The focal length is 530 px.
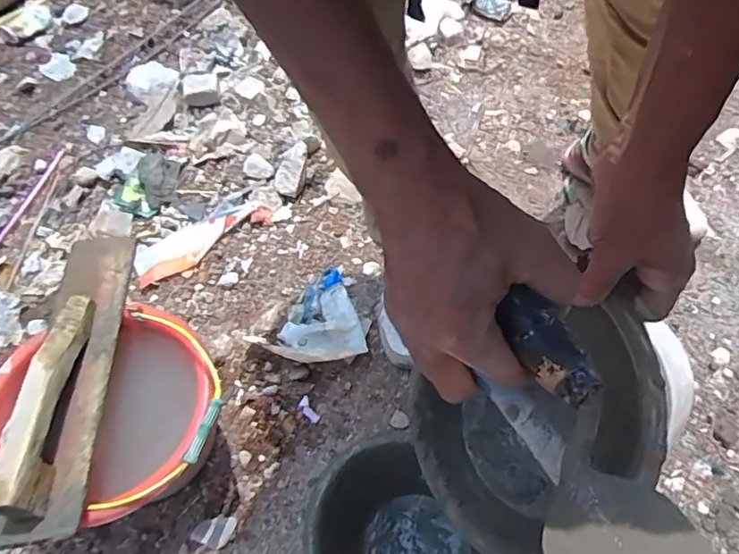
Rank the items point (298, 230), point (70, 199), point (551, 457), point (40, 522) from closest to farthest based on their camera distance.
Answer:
point (551, 457) < point (40, 522) < point (298, 230) < point (70, 199)

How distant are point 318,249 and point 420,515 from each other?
506 mm

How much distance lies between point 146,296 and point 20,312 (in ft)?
0.758

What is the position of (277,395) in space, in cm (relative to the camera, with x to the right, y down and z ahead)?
(-15.1, 19.6, 88.9)

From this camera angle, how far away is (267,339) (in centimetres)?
92.2

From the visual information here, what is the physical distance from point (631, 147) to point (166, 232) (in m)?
0.943

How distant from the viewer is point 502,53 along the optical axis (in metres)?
1.252

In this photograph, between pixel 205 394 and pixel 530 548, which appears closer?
pixel 530 548

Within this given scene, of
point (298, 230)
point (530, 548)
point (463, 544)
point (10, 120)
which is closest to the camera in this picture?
point (530, 548)

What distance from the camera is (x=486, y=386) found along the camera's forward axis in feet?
0.981

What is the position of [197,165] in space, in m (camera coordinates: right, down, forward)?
(-0.364, -0.236, 1.152)

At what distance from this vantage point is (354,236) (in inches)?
40.89

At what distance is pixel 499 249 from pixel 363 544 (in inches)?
24.86

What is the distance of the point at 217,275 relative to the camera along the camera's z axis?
1023 millimetres

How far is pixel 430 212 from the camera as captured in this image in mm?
261

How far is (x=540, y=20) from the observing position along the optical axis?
1.285 m

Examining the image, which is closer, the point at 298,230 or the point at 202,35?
the point at 298,230

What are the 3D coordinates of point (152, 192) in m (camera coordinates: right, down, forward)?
(-0.445, -0.174, 1.126)

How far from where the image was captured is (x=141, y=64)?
132.3cm

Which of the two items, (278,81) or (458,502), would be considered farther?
(278,81)

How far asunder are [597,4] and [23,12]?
58.76 inches

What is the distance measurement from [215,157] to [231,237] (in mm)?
204

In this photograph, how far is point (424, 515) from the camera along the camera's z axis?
0.769 meters
